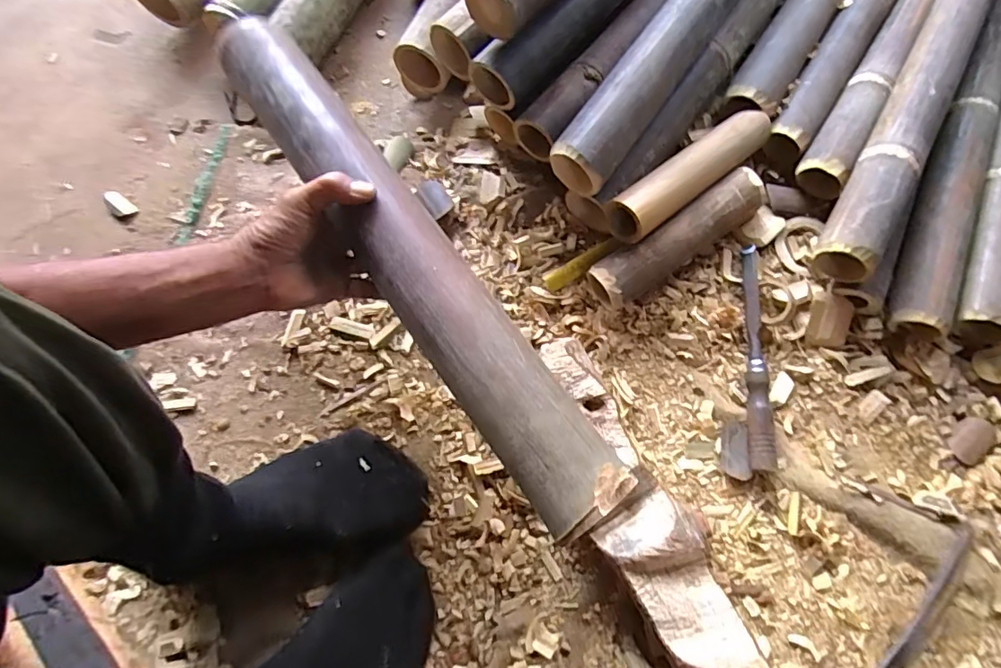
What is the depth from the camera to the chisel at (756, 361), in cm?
55.4
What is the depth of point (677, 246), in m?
0.559
